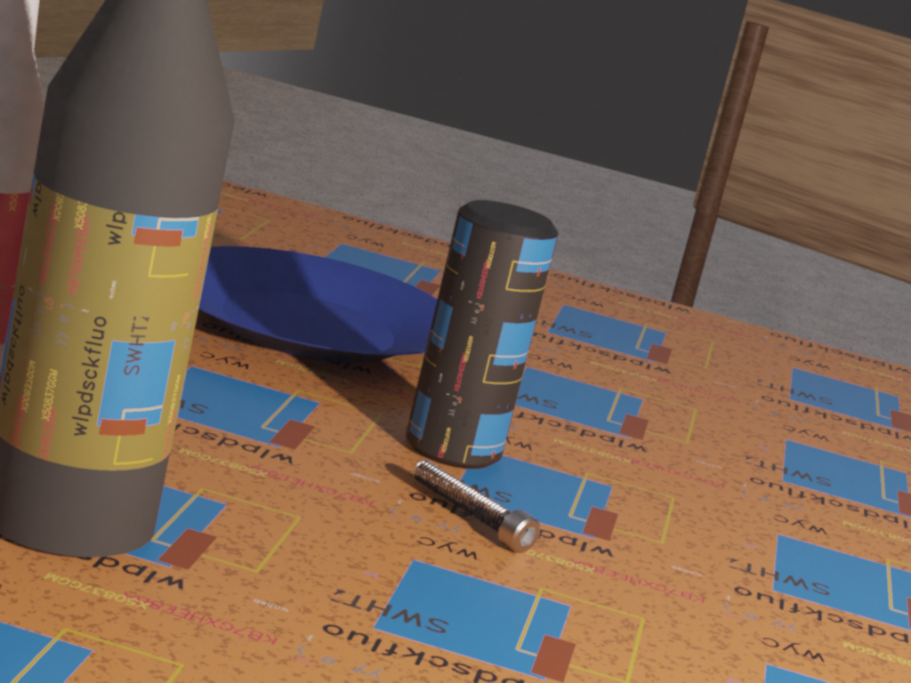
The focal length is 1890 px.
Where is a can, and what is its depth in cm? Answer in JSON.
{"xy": [480, 333], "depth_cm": 96.2}
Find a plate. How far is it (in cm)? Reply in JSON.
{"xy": [315, 305], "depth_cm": 118.8}
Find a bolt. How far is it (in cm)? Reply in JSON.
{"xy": [481, 507], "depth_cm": 91.3}
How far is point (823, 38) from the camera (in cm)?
216.8
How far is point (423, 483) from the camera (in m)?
0.941
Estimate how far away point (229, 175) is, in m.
4.369
